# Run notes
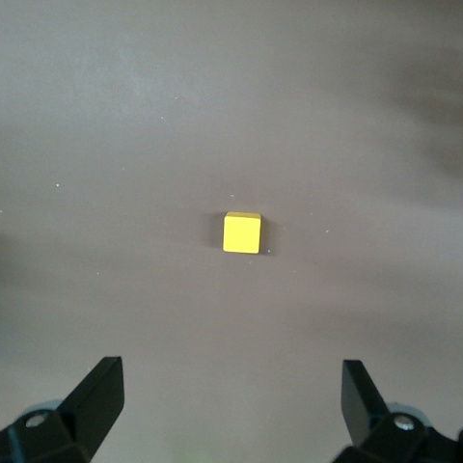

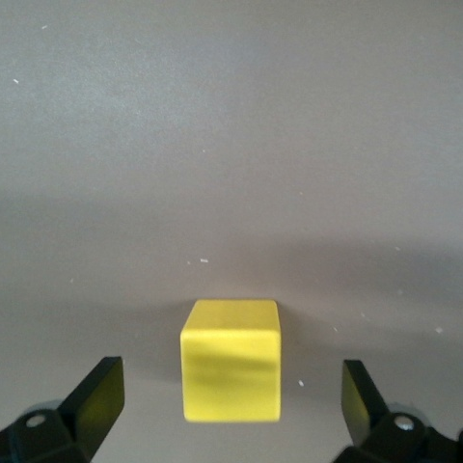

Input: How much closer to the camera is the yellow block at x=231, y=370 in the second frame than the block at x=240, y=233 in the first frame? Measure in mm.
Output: 331 mm
